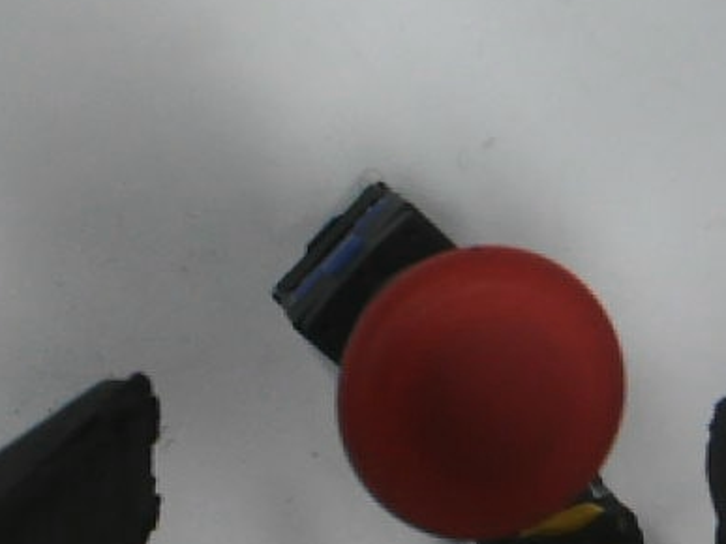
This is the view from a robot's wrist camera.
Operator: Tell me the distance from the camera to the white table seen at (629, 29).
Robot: Around 19.5 centimeters.
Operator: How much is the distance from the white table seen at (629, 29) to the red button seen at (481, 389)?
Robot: Around 11.0 centimeters.
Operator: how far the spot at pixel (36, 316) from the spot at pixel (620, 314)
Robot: Around 12.1 centimeters.
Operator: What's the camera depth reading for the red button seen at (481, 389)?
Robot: Around 12.0 centimeters.
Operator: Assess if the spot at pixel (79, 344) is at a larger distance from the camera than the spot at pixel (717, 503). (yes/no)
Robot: Yes.
